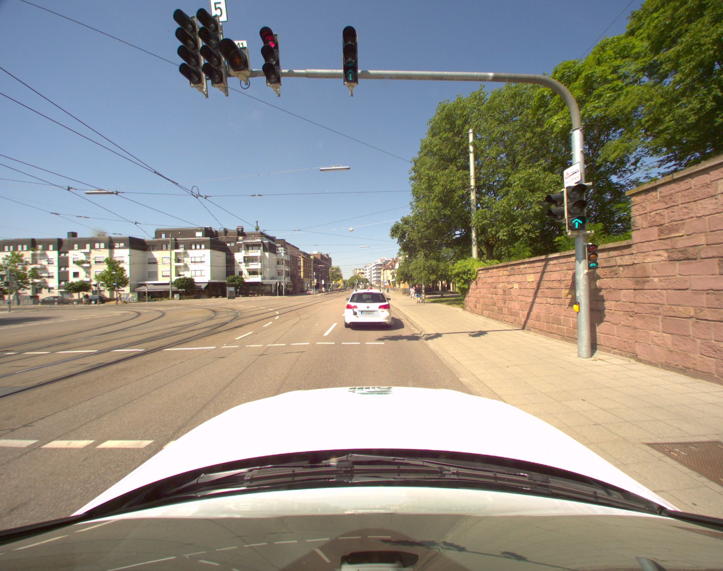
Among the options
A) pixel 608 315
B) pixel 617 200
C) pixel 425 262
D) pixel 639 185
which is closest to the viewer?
pixel 639 185

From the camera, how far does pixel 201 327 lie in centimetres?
1181

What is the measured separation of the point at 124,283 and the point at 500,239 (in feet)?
185

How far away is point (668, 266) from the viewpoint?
163 inches

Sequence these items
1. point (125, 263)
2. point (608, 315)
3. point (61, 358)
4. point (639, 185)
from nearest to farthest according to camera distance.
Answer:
point (639, 185), point (608, 315), point (61, 358), point (125, 263)

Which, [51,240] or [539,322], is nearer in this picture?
[539,322]

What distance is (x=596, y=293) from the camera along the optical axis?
18.2 ft

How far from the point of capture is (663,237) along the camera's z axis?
4.19 metres

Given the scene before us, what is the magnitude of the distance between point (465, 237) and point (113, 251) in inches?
2577

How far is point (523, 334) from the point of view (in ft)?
24.3

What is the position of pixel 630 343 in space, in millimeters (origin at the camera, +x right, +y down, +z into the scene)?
(4669, 1034, 4793)

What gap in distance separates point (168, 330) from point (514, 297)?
13170mm

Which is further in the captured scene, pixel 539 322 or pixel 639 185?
pixel 539 322

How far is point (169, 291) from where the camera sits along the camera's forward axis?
161 ft

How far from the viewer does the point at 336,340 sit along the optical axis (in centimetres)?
759

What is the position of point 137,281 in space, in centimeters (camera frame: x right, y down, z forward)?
(-4633, -54, 5471)

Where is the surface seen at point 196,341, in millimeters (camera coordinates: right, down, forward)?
(-5214, 1761, 8315)

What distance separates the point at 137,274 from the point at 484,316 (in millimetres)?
67355

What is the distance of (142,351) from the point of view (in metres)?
7.29

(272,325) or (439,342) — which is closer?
(439,342)

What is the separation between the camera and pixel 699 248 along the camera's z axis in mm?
3749

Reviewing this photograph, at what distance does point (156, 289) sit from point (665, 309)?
67.0 metres

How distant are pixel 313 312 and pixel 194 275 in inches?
2010
